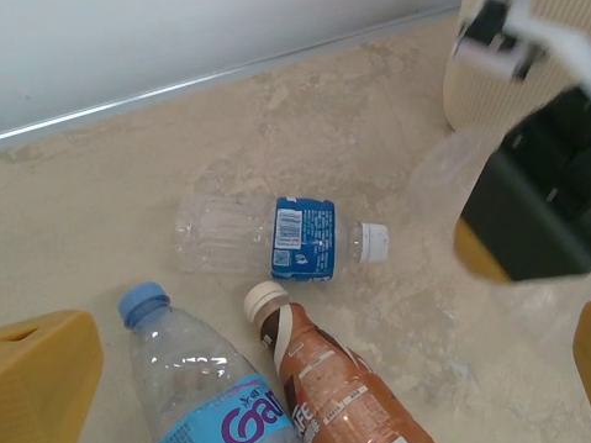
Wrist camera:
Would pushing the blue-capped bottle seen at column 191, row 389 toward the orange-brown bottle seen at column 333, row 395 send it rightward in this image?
yes

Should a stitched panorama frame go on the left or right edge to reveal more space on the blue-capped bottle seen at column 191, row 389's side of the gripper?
left

